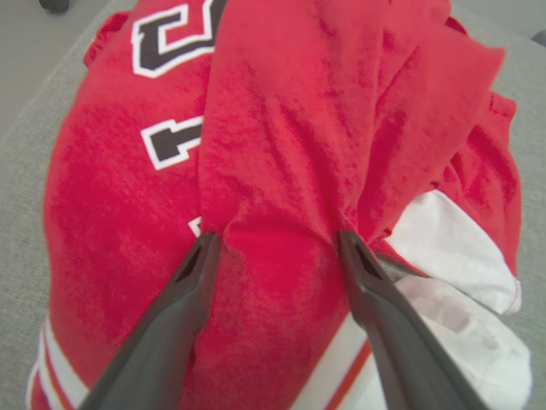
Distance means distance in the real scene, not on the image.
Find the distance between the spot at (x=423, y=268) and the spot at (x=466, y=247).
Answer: 2.4 cm.
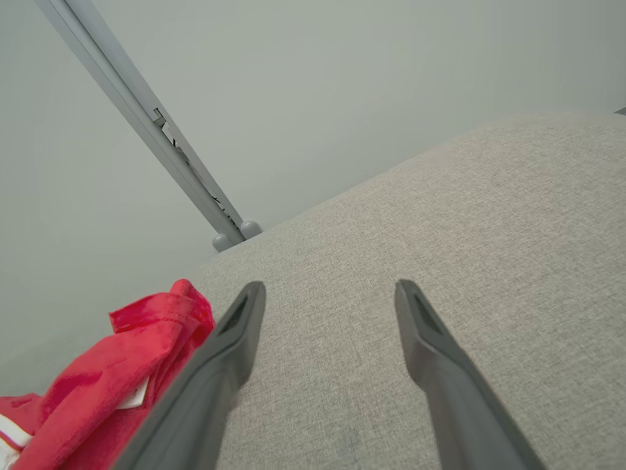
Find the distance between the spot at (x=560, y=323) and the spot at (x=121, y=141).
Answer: 67.7 cm.
